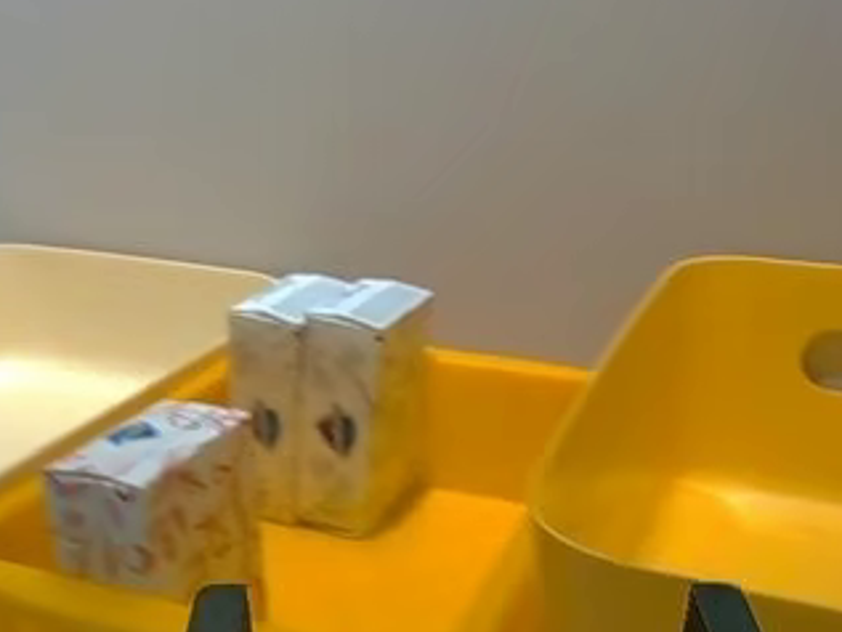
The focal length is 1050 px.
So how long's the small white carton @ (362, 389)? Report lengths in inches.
About 4.3 inches.

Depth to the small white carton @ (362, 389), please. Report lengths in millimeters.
About 434 millimeters.

